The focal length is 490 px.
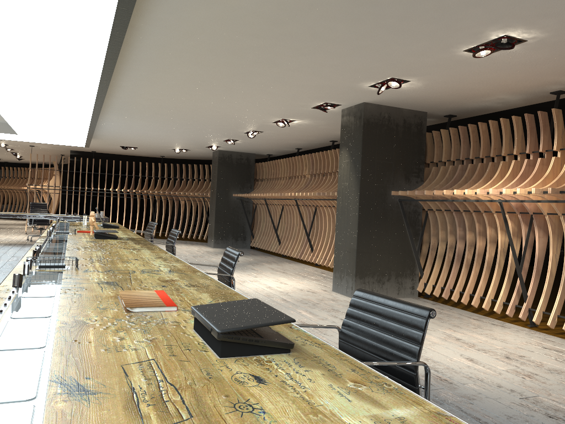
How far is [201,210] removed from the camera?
1609 centimetres

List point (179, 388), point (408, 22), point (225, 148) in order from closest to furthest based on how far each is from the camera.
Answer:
point (179, 388), point (408, 22), point (225, 148)

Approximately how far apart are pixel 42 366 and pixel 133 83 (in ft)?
19.0

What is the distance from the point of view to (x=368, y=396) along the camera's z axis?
1.23 metres

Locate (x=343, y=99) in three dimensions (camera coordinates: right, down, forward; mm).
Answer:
(847, -1450, 6796)

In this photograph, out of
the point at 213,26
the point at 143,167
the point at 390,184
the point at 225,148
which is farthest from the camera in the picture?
the point at 143,167

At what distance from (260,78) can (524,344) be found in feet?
13.5

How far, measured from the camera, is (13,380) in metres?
1.20

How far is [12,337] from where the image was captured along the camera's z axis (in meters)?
1.56

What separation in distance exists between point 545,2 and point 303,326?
296 cm

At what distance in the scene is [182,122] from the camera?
9458 mm

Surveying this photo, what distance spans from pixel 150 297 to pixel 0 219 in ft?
79.9

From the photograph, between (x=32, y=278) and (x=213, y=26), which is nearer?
(x=32, y=278)

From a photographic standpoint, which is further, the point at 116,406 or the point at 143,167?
the point at 143,167

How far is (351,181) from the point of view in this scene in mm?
7118

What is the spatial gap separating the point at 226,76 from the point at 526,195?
12.1ft

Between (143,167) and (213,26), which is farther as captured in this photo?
(143,167)

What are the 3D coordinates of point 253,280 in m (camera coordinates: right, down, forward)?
(-0.48, 1.27, 8.07)

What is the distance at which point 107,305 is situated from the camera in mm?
2125

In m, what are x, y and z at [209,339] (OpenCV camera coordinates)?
(-0.24, 0.44, 1.59)

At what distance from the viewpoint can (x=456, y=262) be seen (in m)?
6.87

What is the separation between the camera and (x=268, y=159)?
1431cm

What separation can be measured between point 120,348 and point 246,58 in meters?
4.15
